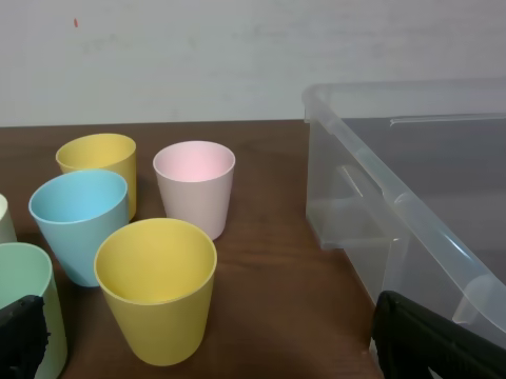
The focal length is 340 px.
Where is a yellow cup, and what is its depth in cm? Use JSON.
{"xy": [156, 256], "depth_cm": 25.2}
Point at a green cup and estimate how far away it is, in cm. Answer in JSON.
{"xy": [2, 273], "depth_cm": 23.2}
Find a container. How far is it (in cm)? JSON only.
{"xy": [428, 132], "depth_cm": 35.5}
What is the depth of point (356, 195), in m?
0.263
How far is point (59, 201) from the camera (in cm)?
30.3
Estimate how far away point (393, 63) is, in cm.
53.8
